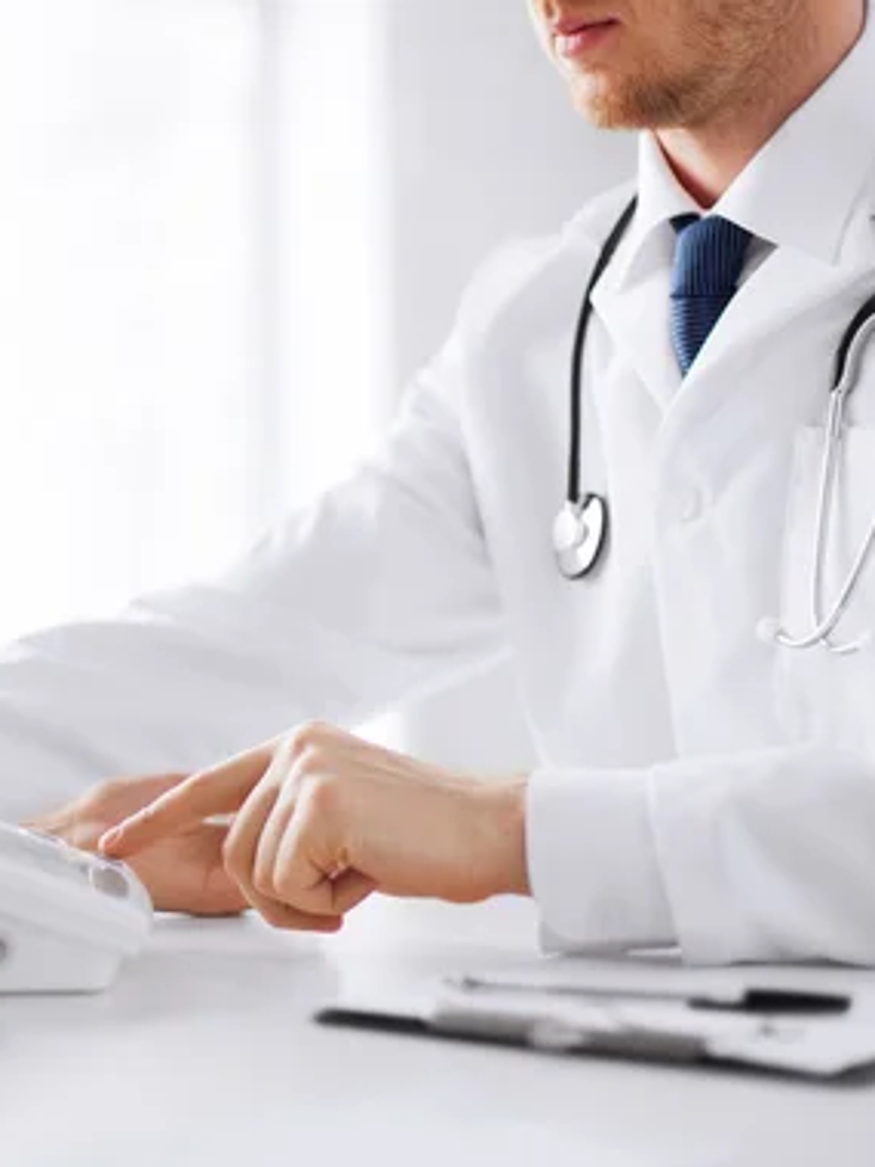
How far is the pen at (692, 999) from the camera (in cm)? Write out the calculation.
Edge pixels: (460, 989), (852, 1004)
Real span parallel to the image plane: about 12.6 cm
Span in pixels = sqrt((852 - 460)^2 + (1004 - 989)^2) = 392 px
Focal length: about 1970 px
Depth = focal length * real span / span in pixels = 1970 * 12.6 / 392 = 63.3 cm
